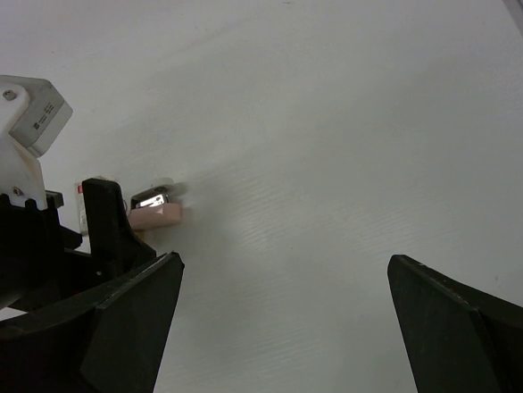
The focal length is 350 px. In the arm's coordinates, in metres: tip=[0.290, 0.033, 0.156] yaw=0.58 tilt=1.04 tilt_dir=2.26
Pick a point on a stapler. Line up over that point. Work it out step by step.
Stapler: pixel (157, 213)
Where the gripper would land: (320, 268)
Offset right in the image ≈ -0.143 m
Offset up in the image ≈ 0.050 m
Image right, in the arm's axes = (cos(yaw), sin(yaw)) = (cos(0.58), sin(0.58)) = (0.836, 0.548)
Image up, in the arm's axes = (-sin(yaw), cos(yaw)) = (-0.548, 0.836)
Move = offset right × image right + offset up × image up = -0.143 × (0.836, 0.548) + 0.050 × (-0.548, 0.836) = (-0.147, -0.037) m
New position = tip + move = (0.290, 0.033) + (-0.147, -0.037) = (0.143, -0.004) m
Length of the move = √((-0.147)² + (-0.037)²) = 0.152 m
Lined up to begin with (within 0.02 m)? 0.152 ≥ 0.02, so no
